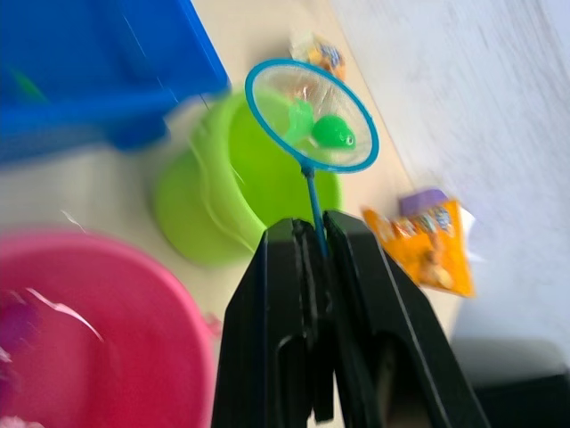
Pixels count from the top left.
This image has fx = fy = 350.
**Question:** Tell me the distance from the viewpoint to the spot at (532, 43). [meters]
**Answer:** ~0.490 meters

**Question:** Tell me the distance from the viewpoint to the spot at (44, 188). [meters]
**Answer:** ~0.209 meters

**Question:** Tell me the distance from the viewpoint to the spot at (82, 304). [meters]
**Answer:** ~0.188 meters

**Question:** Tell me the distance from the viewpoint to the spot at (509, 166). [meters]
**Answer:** ~0.573 meters

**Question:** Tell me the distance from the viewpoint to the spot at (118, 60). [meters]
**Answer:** ~0.260 meters

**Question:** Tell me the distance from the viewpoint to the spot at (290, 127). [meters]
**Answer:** ~0.180 meters

